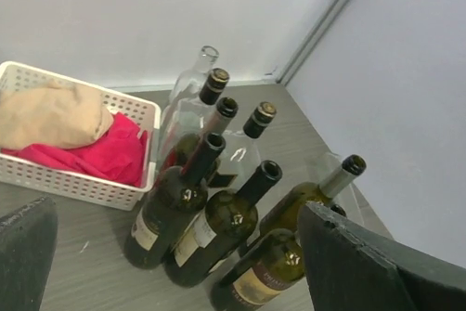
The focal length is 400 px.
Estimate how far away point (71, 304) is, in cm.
58.2
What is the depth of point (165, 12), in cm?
79.8
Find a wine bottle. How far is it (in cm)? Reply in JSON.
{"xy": [306, 191], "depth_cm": 59.9}
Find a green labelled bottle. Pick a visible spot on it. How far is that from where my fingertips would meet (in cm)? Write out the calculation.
Where the fingertips would meet: pixel (175, 204), depth ~ 14.9 cm
Green labelled bottle: pixel (265, 272), depth ~ 53.3 cm
Ahead = object depth - fingertip depth = 53.3 - 14.9 = 38.4 cm
Right of the fingertips ~ 11.4 cm
Down from the fingertips ~ 13.6 cm
Total distance = sqrt(ahead**2 + right**2 + down**2) = sqrt(38.4**2 + 11.4**2 + 13.6**2) = 42.3 cm
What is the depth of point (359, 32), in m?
0.949
